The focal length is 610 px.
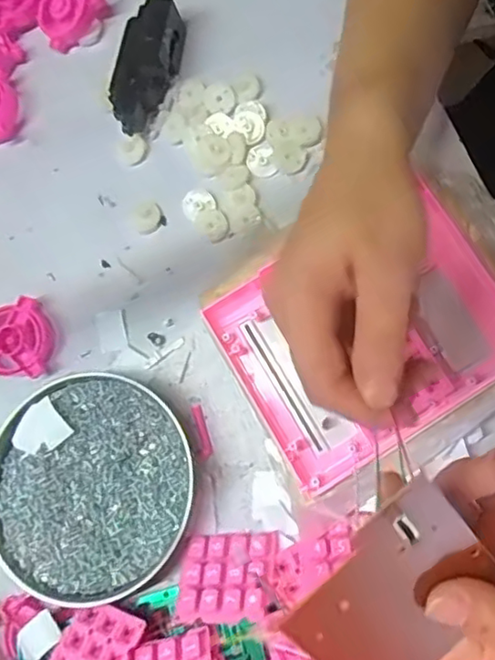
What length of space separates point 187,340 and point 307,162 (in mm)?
151

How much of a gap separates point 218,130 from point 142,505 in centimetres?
26.0

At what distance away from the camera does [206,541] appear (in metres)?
0.407

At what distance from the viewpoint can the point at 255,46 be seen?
45.3cm

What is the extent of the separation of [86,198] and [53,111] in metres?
0.076

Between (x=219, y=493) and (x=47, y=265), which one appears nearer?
(x=219, y=493)

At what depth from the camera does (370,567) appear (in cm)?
22.2

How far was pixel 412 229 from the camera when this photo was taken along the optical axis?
241 mm

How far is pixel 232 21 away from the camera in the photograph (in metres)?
0.462

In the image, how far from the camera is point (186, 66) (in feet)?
1.492

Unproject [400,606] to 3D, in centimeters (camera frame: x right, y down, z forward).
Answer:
(5.9, 10.2, 23.2)

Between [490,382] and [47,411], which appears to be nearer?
[490,382]

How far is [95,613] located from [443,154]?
367 millimetres

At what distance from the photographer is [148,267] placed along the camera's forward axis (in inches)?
17.55

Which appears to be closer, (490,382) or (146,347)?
(490,382)

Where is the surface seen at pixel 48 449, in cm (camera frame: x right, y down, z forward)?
(-12.3, 7.4, 42.5)

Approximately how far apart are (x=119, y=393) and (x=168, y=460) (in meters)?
0.055

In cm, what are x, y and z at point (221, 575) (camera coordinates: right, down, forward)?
(-1.2, 14.7, 39.4)

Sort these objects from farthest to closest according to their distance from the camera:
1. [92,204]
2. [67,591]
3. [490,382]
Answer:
1. [92,204]
2. [67,591]
3. [490,382]

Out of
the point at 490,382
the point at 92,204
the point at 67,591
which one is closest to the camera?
the point at 490,382

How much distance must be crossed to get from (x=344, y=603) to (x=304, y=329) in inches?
3.99

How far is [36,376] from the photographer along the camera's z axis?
0.451m

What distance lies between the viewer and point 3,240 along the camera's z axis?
0.478m
